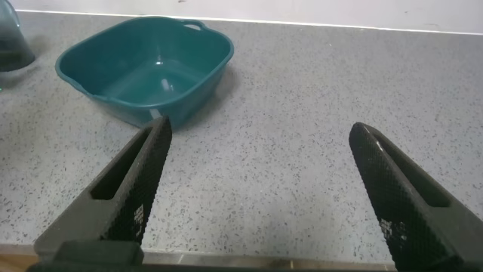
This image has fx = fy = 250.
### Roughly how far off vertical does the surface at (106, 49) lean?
18 degrees

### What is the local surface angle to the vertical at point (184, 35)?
12 degrees

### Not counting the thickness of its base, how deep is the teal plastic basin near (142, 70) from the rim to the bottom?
83mm

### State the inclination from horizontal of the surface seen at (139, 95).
10 degrees

